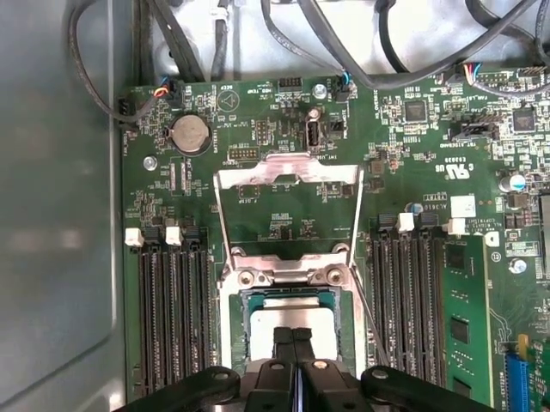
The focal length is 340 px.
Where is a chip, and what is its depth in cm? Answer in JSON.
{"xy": [415, 109], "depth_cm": 18.5}
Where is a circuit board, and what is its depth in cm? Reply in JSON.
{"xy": [453, 156], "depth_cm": 18.3}
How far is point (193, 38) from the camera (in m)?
0.208
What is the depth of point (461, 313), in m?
0.160
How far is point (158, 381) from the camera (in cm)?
18.1
